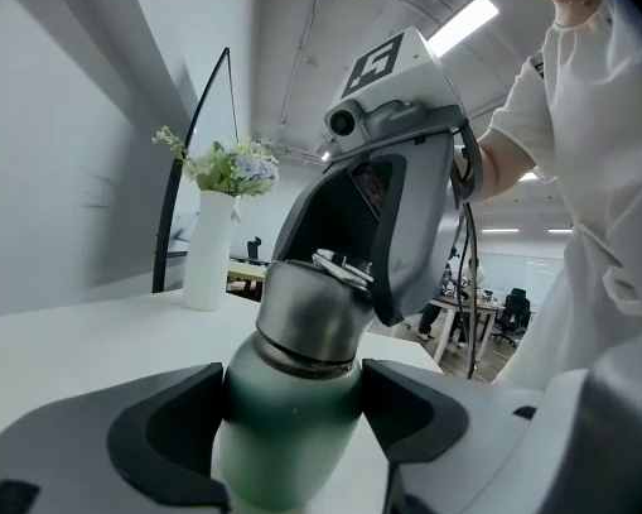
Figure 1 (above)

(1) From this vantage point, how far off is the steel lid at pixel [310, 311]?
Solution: 76 mm
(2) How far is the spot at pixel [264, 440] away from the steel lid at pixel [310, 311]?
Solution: 67 mm
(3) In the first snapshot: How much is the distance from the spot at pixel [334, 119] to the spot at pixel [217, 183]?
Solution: 297 mm
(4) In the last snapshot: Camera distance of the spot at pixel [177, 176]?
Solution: 490 mm
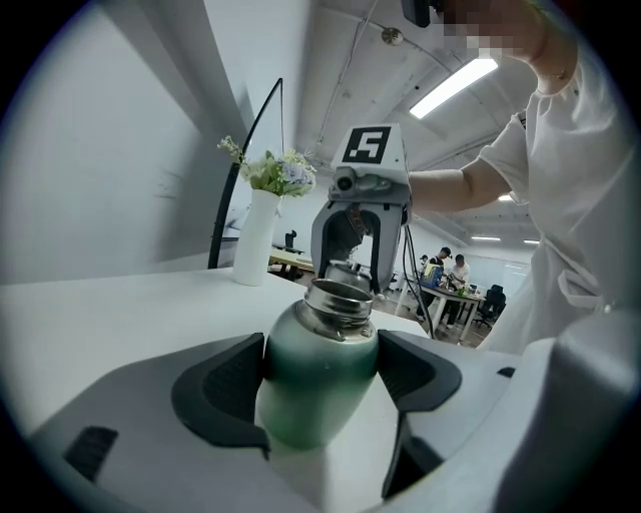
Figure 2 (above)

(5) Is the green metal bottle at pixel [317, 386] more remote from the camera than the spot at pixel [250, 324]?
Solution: no
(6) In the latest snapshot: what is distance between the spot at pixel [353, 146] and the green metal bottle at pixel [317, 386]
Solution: 228 mm
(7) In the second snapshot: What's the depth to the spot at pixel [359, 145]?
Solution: 153 mm
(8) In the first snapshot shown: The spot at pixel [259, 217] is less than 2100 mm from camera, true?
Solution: no
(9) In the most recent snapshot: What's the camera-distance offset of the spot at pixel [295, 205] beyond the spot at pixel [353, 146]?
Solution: 4891 mm
